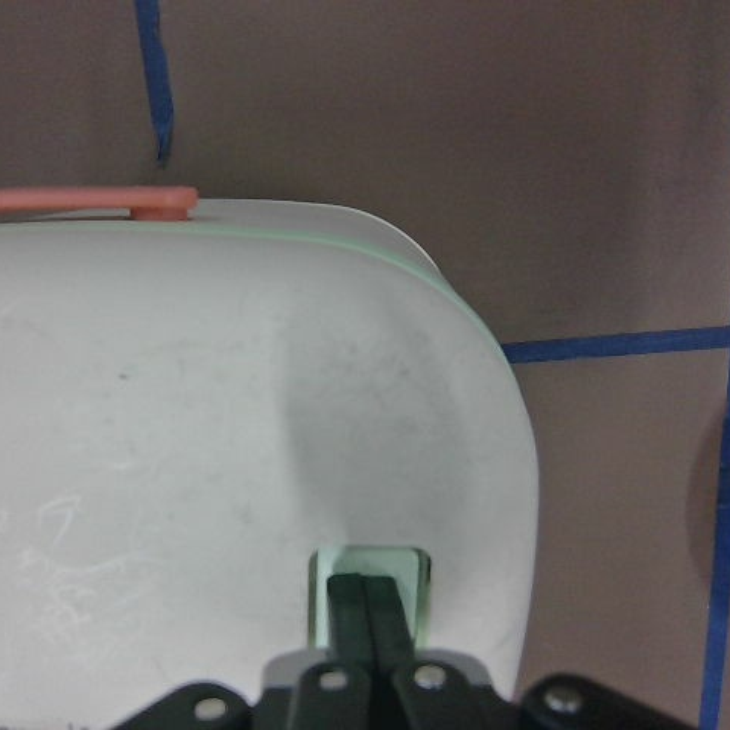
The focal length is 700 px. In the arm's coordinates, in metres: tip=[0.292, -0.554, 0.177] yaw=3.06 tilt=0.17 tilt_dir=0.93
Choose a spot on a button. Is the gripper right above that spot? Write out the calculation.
Button: pixel (370, 560)
Where the gripper would land: (373, 399)
Error right in the image ≈ 0.001 m
Error up in the image ≈ 0.021 m, ignoring height (the point only appears below the landing spot because of the viewpoint)
Image right, in the arm's axes = (cos(yaw), sin(yaw)) = (cos(3.06), sin(3.06)) = (-0.997, 0.082)
Image up, in the arm's axes = (-sin(yaw), cos(yaw)) = (-0.082, -0.997)
Move = error right * image right + error up * image up = 0.001 * (-0.997, 0.082) + 0.021 * (-0.082, -0.997) = (-0.003, -0.021) m
Target = tip + move = (0.292, -0.554) + (-0.003, -0.021) = (0.289, -0.575) m
Length of the move = sqrt((-0.003)^2 + (-0.021)^2) = 0.021 m
Lined up (within 0.02 m)? 0.021 >= 0.02, so no
